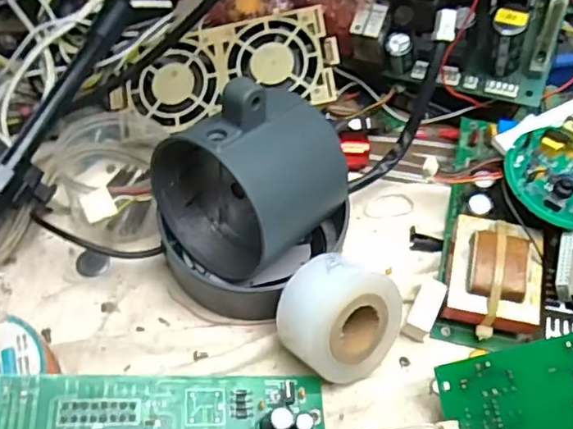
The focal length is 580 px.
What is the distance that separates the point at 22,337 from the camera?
0.29 metres

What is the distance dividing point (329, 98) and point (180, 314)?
158mm

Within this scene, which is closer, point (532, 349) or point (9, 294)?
point (532, 349)

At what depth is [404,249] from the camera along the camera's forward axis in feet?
1.19

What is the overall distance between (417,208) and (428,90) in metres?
0.07

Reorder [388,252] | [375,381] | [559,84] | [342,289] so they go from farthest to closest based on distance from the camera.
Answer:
1. [559,84]
2. [388,252]
3. [375,381]
4. [342,289]

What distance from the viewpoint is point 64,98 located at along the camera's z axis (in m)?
0.35

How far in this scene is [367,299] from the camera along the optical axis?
0.29m

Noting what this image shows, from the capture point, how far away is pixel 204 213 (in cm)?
33.6

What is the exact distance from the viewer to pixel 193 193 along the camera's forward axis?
330 millimetres

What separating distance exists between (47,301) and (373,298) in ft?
0.60

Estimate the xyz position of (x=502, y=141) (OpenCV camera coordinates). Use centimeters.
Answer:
(12.8, -4.3, 34.7)

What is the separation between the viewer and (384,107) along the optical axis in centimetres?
42.5

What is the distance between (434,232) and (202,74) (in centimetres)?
17.9

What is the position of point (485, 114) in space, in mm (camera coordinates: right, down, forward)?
(138, -69, 406)

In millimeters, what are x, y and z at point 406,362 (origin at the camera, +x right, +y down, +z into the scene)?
(67, 83, 328)

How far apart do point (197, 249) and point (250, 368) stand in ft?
0.23

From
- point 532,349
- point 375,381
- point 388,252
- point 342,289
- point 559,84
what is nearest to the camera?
point 532,349

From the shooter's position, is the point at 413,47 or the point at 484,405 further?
the point at 413,47

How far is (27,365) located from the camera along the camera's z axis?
0.916 feet

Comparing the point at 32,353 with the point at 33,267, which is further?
the point at 33,267

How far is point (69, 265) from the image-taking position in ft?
1.14

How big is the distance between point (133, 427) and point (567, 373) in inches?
7.55
